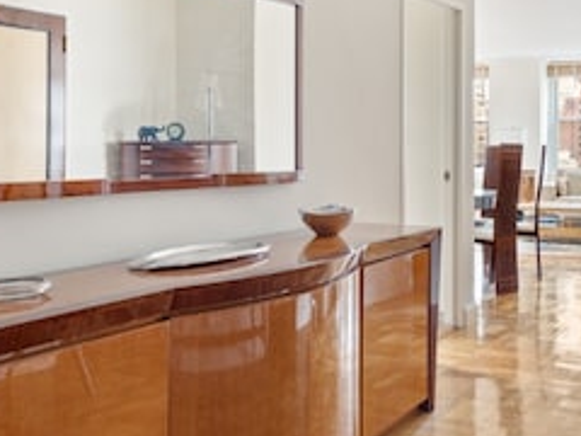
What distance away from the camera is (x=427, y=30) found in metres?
4.78

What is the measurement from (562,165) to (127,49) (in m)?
9.27

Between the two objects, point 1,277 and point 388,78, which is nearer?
point 1,277

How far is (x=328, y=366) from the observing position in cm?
252

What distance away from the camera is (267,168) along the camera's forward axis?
314 centimetres

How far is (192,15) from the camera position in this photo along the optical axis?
8.91 ft

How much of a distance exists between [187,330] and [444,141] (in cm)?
301

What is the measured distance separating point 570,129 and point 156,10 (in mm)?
9150

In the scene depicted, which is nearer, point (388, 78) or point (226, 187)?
point (226, 187)

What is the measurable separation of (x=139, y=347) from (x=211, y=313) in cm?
23

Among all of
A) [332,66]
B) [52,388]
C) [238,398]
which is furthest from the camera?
[332,66]

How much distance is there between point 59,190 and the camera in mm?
2278

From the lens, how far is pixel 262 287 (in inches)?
87.6

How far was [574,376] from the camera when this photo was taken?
3.80 m

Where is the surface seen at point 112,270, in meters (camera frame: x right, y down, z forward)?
(-0.46, 0.13, 2.31)

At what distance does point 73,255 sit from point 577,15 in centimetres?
682

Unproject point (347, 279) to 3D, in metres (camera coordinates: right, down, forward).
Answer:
(0.18, 0.18, 2.65)

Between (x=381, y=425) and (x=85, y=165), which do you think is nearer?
(x=85, y=165)

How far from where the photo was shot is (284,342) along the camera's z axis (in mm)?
2313

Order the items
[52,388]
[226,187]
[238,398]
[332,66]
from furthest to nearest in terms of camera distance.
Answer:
1. [332,66]
2. [226,187]
3. [238,398]
4. [52,388]

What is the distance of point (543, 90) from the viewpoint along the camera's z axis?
1068 cm

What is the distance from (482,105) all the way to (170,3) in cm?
898

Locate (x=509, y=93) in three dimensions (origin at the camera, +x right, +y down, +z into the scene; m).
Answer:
(2.84, -1.62, 10.83)
